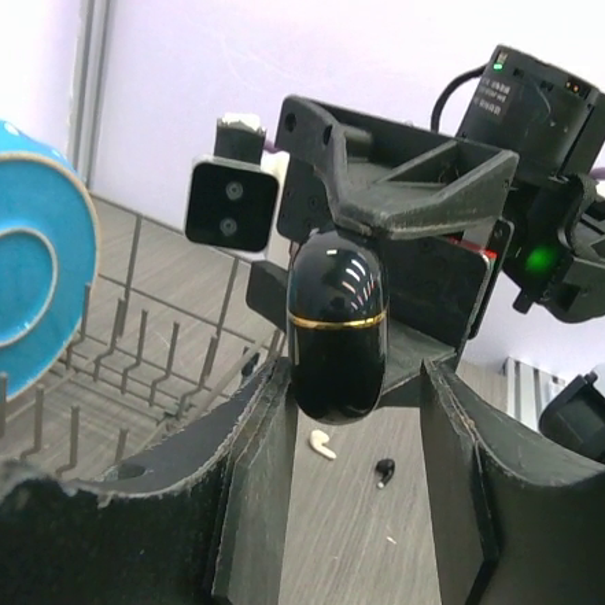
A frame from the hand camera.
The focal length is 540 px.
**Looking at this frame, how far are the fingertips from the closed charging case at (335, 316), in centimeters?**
Close to 3.8cm.

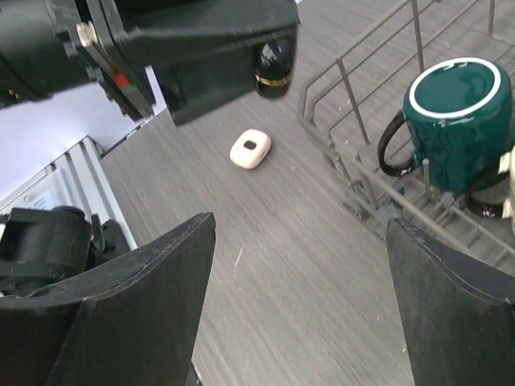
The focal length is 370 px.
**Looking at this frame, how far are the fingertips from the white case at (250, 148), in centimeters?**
Close to 33.0cm.

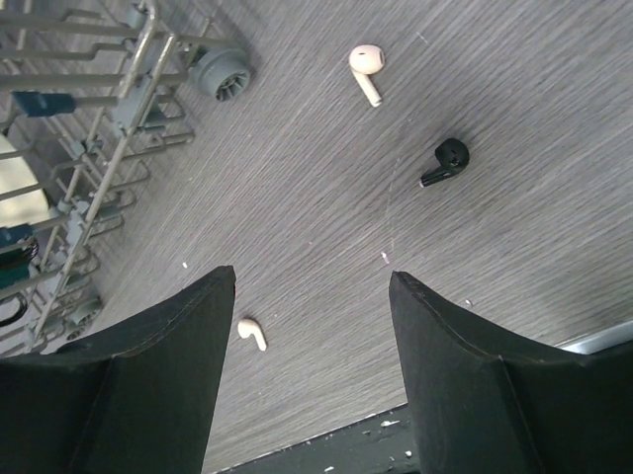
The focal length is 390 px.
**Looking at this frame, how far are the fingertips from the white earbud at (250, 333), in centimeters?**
Close to 18.9cm.

